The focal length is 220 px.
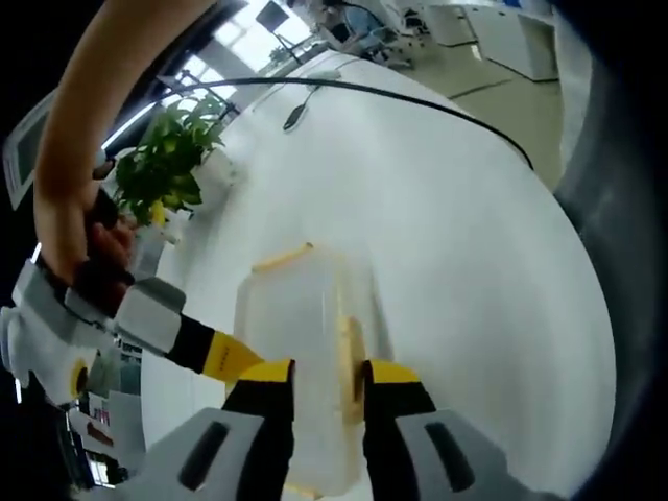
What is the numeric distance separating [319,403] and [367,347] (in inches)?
2.69

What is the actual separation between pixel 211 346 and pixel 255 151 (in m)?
0.62

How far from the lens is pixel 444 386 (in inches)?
5.09

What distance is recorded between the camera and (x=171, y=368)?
1.261 ft

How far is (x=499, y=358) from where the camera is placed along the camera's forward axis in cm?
11.4

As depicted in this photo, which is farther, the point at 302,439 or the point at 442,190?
the point at 442,190

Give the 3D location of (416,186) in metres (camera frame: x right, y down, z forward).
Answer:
(0.093, -0.078, 0.216)

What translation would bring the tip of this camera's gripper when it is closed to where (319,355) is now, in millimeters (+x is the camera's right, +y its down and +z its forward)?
(-7, 38, 64)

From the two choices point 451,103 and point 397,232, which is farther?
point 451,103

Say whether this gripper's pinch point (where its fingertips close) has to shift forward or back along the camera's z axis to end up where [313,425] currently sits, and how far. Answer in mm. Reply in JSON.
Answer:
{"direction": "forward", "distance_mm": 34}

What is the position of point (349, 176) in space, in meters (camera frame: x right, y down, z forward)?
(0.025, -0.110, 0.283)

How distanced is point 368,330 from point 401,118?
304mm

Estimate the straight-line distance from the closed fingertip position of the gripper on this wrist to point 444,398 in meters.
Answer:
0.10

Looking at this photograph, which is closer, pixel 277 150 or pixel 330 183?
pixel 330 183

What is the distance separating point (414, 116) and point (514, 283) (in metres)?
0.27

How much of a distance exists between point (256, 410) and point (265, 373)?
2.9cm

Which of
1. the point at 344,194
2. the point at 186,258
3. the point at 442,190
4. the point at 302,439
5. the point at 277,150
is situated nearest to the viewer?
the point at 302,439

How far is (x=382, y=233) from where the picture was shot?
218mm

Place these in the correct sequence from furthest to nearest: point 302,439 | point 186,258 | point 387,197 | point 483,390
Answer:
1. point 186,258
2. point 387,197
3. point 302,439
4. point 483,390

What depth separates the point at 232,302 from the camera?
0.32 m

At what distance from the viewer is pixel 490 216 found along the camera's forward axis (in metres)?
0.16

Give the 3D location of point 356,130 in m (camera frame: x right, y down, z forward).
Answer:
(0.044, -0.214, 0.324)

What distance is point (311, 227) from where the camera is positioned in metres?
0.28

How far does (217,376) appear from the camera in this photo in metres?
0.09

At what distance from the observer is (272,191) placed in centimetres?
38.5

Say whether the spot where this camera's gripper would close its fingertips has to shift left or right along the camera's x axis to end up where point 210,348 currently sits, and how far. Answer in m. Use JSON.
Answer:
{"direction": "left", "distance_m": 0.054}

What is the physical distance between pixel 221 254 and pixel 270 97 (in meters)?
1.05
